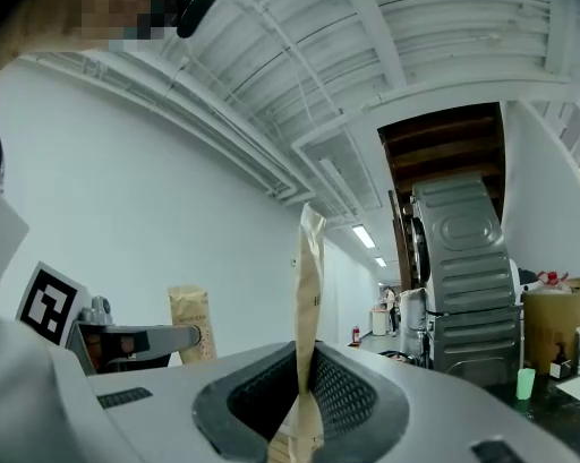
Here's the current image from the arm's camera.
**which is deeper the point at [444, 171] or the point at [449, 221]**
the point at [444, 171]

**which is deeper the point at [218, 139] or the point at [181, 226]**
the point at [218, 139]

**which is deeper the point at [230, 219] or the point at [385, 294]**
the point at [385, 294]

